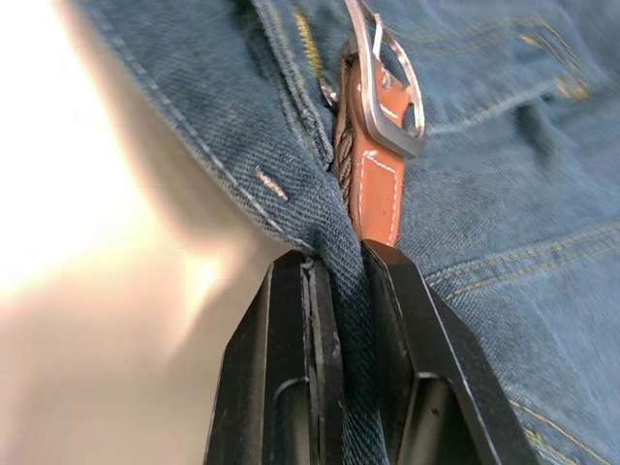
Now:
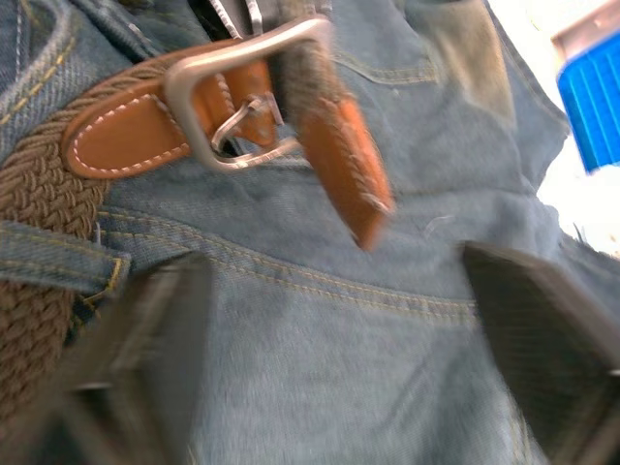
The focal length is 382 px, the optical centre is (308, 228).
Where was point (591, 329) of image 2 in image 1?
on the gripper
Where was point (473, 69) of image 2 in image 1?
out of view
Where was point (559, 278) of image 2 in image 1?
on the gripper
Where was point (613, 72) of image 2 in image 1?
out of view
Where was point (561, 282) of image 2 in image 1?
on the gripper
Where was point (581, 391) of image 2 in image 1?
on the gripper
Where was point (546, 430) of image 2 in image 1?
on the gripper
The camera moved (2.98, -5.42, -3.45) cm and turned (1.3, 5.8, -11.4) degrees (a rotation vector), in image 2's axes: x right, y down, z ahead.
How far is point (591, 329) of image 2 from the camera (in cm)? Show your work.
Same point in image 1: it moves with the camera, so can't triangulate
Estimated depth: about 6.1 cm
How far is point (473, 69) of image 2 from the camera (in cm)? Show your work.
Same point in image 1: out of view, so can't triangulate
Estimated depth: about 27.5 cm
